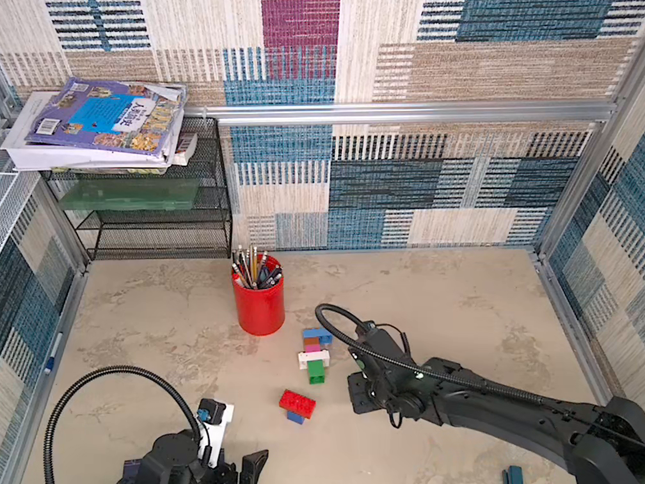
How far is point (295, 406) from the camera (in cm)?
90.9
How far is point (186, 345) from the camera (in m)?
1.062
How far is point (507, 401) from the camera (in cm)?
55.1
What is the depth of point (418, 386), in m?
0.634
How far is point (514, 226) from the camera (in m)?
1.227
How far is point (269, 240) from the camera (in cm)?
124.3
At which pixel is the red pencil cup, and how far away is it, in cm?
(261, 312), 103.1 cm
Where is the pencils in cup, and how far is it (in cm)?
(252, 269), 102.5 cm
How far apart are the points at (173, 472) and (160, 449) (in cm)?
3.3
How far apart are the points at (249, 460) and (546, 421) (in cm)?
39.6
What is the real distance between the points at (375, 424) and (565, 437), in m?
0.485
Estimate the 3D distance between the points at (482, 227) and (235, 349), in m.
0.697
